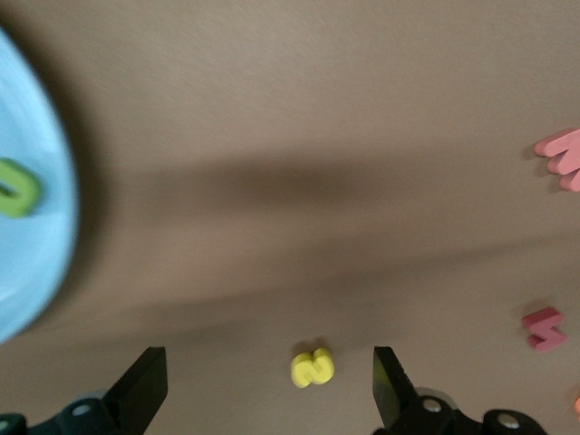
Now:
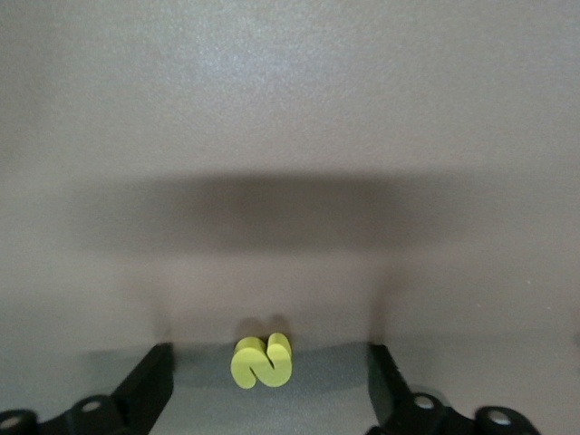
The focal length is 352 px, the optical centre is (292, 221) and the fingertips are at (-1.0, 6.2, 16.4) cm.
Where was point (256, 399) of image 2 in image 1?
[308, 393]
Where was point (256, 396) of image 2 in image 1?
[308, 391]
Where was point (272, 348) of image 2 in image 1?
[318, 359]
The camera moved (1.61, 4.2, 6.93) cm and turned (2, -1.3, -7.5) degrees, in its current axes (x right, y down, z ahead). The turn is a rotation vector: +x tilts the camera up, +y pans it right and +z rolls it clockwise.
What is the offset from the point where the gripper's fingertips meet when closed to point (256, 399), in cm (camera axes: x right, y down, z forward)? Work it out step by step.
Match in image 1: (308, 393)
Lens distortion: small
Corrected for the turn = (308, 393) rotated by (-2, 1.3, 7.5) degrees = (293, 410)
Shift in x = 293 - 256 = 37 px
Pixels from centre = 293 - 292 = 1 px
Depth = (focal length * move right - pixels from centre * move ahead) / shift = (352 * 1.61 - 1 * 6.93) / 37 = (566.72 - 6.93) / 37 = 559.79 / 37 = 15.1 cm
Right of the camera = (x - centre x) * depth / focal length = (256 - 292) * 15.1 / 352 = -1.5 cm
Down from the camera = (y - centre y) * depth / focal length = (399 - 221) * 15.1 / 352 = 7.6 cm
Offset = (right, down, depth) - fingertips = (-1.5, 7.6, 15.1) - (-1.0, 6.2, 16.4) = (-0.5, 1.4, -1.3) cm
Is that point where the fingertips would close? maybe
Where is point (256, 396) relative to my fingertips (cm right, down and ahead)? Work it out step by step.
Match in image 1: (308, 391)
Lens distortion: small
Corrected for the turn = (308, 391) rotated by (-2, 1.3, 7.5) degrees = (293, 408)
Shift in x = 293 - 256 = 37 px
Pixels from centre = 293 - 292 = 1 px
Depth = (focal length * move right - pixels from centre * move ahead) / shift = (352 * 1.61 - 1 * 6.93) / 37 = (566.72 - 6.93) / 37 = 559.79 / 37 = 15.1 cm
Right of the camera = (x - centre x) * depth / focal length = (256 - 292) * 15.1 / 352 = -1.5 cm
Down from the camera = (y - centre y) * depth / focal length = (396 - 221) * 15.1 / 352 = 7.5 cm
Offset = (right, down, depth) - fingertips = (-1.5, 7.5, 15.1) - (-1.0, 6.2, 16.4) = (-0.5, 1.3, -1.3) cm
Is that point where the fingertips would close? maybe
